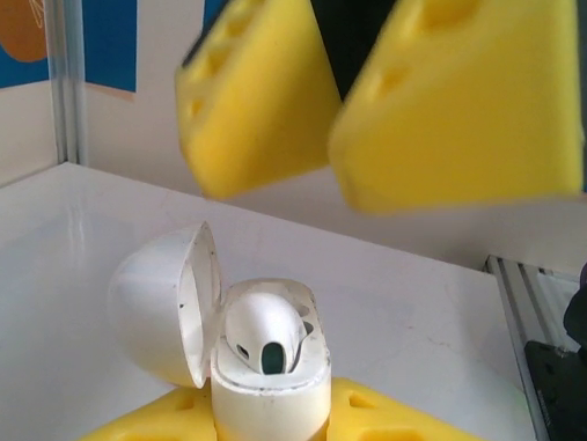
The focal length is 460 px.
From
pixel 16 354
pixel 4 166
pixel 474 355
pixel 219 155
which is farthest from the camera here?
pixel 4 166

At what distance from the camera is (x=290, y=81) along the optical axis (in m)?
0.117

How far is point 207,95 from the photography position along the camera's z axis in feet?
0.337

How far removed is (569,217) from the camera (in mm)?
655

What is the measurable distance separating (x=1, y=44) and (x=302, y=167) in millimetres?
696

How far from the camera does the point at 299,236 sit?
0.652 meters

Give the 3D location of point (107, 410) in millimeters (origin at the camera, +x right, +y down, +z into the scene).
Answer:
(-145, 148, 339)

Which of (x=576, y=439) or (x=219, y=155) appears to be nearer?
(x=219, y=155)

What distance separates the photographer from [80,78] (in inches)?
29.65

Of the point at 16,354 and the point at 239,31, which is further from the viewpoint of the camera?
the point at 16,354

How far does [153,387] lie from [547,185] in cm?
36.2

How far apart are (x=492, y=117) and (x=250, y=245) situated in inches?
21.54

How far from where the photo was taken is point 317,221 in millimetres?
740

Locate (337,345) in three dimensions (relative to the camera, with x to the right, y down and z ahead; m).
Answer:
(0.044, 0.126, 0.456)

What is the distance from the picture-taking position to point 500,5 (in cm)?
6.4

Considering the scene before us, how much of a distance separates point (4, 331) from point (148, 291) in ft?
1.352

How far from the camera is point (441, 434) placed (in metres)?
0.065

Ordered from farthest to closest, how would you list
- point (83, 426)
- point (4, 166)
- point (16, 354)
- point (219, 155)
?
point (4, 166) → point (16, 354) → point (83, 426) → point (219, 155)

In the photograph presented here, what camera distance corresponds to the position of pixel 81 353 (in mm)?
385

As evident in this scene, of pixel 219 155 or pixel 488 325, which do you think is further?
pixel 488 325

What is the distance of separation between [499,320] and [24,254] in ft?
1.839

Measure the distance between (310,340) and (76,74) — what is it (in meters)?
0.809

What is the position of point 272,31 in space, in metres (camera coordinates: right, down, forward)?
(-0.005, -0.045, 0.110)
